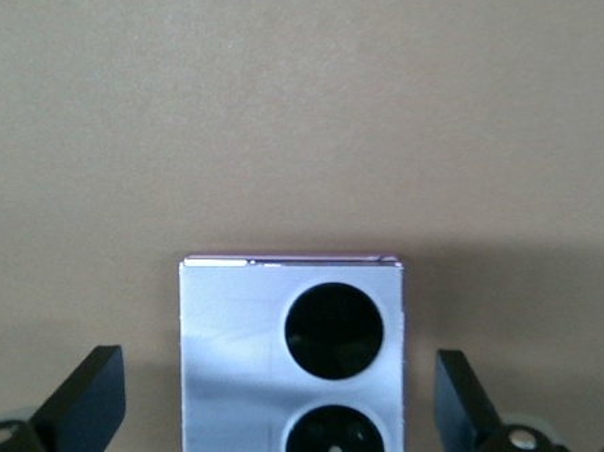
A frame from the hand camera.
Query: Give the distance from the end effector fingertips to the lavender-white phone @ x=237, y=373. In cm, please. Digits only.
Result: 2.1
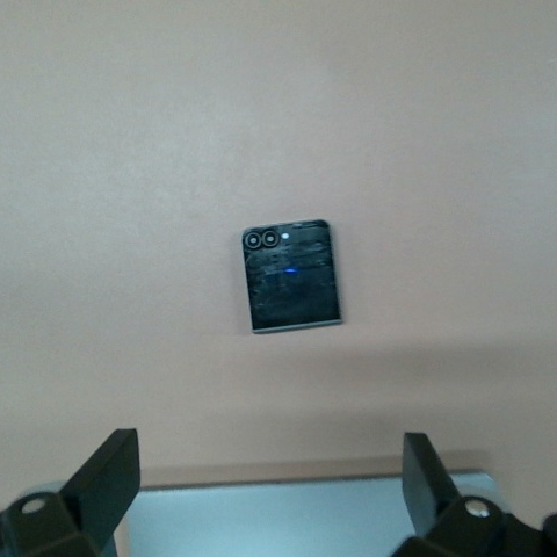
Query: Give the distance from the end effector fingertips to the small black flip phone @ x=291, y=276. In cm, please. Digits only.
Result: 20.2
